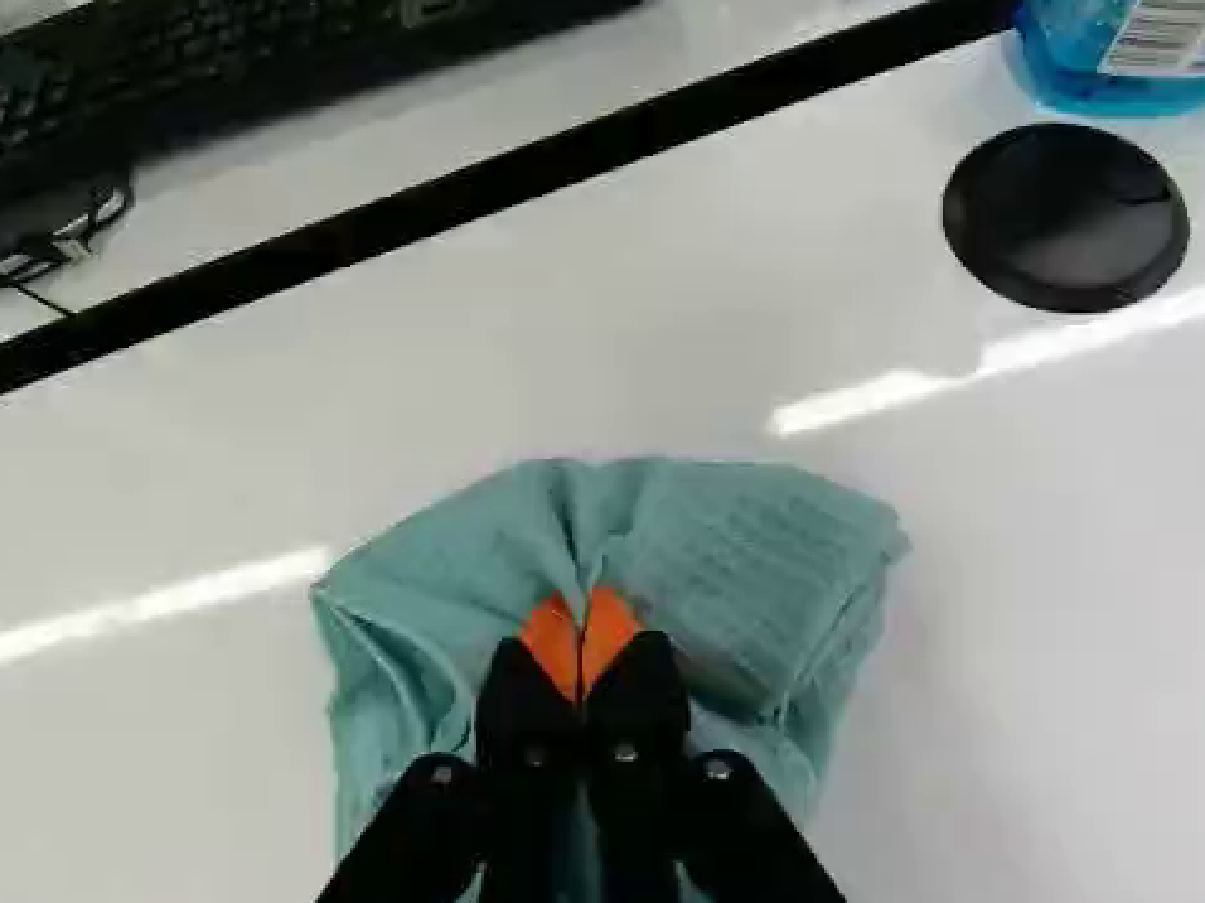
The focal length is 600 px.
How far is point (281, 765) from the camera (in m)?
0.231
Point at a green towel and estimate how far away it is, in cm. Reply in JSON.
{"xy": [757, 563], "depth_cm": 17.9}
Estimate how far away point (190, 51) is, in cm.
29.0
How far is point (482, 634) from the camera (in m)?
0.177
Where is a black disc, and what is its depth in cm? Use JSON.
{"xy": [1065, 213], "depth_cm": 23.7}
